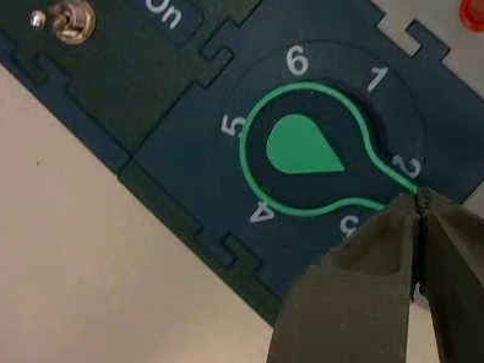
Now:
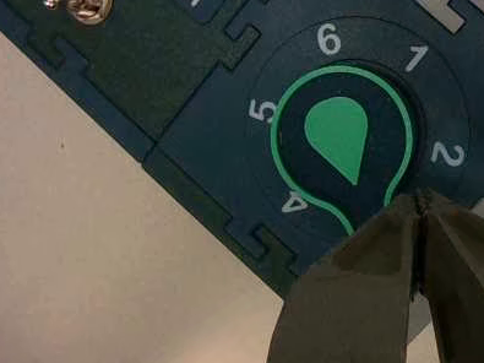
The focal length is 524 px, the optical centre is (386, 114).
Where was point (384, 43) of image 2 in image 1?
[347, 64]
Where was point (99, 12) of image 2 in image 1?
[82, 33]
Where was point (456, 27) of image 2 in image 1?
[413, 51]
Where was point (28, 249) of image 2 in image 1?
out of view
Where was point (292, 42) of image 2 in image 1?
[263, 62]
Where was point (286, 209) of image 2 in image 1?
[254, 218]
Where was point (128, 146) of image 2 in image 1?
[105, 159]
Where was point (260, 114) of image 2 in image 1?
[231, 129]
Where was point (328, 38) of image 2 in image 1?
[297, 59]
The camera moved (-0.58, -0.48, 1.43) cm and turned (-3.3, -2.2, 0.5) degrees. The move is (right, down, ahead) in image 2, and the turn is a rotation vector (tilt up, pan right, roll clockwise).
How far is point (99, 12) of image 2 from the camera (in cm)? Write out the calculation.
In image 1: (82, 33)
Lens distortion: small
With the camera's turn undone = (82, 33) rotated by (3.3, 2.2, -0.5) degrees = (105, 6)
Parallax in x = 105 - 99 = 6 px, too small to triangulate
Depth by eye ≈ 17.6 cm
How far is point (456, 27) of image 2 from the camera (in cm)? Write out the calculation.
In image 1: (413, 51)
Lens distortion: small
With the camera's turn undone = (413, 51) rotated by (3.3, 2.2, -0.5) degrees = (433, 20)
Parallax in x = 433 - 456 = -23 px
Pixels from centre = 433 - 386 = 47 px
Depth = (focal length × move right - pixels from centre × move ahead) / parallax = (524 × (-0.58) - 47 × 1.43) / (-23) = (-303.92 - 67.21) / (-23) = -371.13 / (-23) = 16.1 cm
